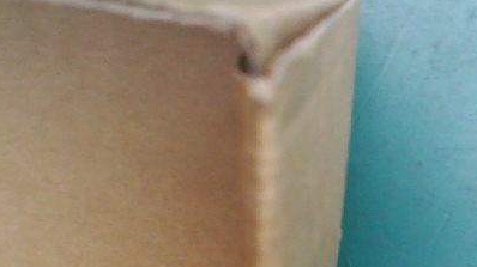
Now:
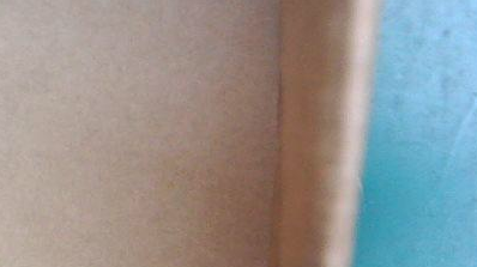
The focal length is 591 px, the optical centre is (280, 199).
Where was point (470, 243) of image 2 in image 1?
out of view
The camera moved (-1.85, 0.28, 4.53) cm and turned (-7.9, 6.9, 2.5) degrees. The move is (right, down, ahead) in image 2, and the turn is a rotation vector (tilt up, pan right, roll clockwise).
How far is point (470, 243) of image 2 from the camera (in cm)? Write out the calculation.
In image 1: out of view, so can't triangulate
Depth by eye ≈ 16.2 cm
